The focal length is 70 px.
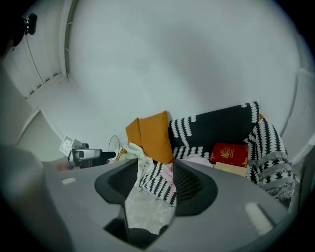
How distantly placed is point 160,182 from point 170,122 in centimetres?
61.8

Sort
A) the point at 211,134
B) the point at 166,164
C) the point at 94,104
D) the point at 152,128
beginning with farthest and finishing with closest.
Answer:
the point at 94,104
the point at 152,128
the point at 166,164
the point at 211,134

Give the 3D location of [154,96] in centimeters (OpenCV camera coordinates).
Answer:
(-1.3, -27.0, 68.7)

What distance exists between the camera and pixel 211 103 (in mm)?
479

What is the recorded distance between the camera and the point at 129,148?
3.504 ft

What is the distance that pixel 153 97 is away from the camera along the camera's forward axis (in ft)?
2.296

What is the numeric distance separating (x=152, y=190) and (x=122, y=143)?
1.266m

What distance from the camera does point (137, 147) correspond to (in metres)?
0.991

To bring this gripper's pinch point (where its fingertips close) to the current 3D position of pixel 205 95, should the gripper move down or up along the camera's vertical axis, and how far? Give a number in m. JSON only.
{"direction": "up", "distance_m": 0.267}

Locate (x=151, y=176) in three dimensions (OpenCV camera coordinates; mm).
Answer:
(-47, 567, 733)

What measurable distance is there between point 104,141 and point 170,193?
194.2cm

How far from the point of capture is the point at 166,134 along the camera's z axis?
0.712 meters

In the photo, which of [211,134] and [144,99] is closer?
[211,134]

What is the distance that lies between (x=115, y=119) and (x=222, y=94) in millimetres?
1530

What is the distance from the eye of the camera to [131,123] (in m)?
1.116

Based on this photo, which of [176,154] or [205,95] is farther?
[176,154]

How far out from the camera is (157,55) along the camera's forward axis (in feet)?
1.382

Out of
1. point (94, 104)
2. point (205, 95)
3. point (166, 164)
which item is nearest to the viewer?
point (205, 95)

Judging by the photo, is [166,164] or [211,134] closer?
[211,134]

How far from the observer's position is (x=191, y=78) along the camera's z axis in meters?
0.439

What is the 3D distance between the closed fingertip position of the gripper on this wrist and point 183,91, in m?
0.570

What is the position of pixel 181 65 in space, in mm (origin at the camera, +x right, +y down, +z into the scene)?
(167, -399, 412)

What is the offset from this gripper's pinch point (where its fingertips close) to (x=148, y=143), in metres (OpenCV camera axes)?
(-0.082, 0.161, 0.733)

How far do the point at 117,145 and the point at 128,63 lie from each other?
5.467ft

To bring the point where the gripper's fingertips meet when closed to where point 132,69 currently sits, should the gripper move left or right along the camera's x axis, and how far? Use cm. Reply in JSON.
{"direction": "left", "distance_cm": 21.0}

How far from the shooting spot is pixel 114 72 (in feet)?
2.229

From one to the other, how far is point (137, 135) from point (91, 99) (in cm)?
148.2
